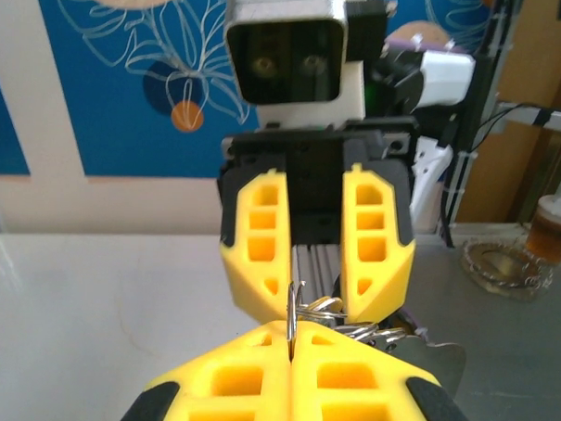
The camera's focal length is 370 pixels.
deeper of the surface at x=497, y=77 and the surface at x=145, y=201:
The surface at x=145, y=201.
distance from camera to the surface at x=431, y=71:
35 cm.
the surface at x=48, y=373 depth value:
52 cm.
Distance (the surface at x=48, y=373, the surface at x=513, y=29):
91 cm.
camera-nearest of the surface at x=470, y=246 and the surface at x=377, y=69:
The surface at x=377, y=69.
